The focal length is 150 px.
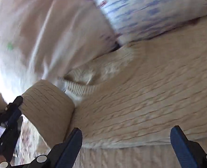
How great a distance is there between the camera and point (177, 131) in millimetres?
90

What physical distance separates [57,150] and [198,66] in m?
0.174

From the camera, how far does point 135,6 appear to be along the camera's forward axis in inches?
7.72

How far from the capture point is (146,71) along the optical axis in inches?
8.37

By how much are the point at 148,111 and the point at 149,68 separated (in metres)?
0.068

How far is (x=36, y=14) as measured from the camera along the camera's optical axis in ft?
0.826

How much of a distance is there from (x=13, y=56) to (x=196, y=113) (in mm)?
380

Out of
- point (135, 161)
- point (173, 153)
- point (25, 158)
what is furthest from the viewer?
point (25, 158)

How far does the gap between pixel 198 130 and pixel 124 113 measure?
11.0 cm

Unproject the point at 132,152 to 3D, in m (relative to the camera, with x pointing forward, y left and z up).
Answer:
(0.167, -0.034, -0.088)

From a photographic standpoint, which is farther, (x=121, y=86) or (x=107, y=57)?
(x=107, y=57)

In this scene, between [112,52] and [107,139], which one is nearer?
[107,139]

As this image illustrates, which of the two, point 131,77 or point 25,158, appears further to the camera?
point 25,158

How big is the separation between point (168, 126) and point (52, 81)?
0.992 feet

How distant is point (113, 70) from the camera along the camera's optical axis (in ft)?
0.901

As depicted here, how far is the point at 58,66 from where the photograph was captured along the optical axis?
32.6cm

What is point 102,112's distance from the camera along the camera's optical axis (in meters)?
0.243

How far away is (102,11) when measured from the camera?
0.765 ft

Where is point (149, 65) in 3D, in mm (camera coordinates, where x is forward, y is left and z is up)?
(212, -70, 28)

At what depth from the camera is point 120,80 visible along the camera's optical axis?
0.811 feet

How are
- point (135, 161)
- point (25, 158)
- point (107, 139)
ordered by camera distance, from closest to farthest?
point (135, 161), point (107, 139), point (25, 158)

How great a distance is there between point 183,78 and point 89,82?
7.89 inches

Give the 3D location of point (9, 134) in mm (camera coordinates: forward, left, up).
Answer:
(247, 206, -100)
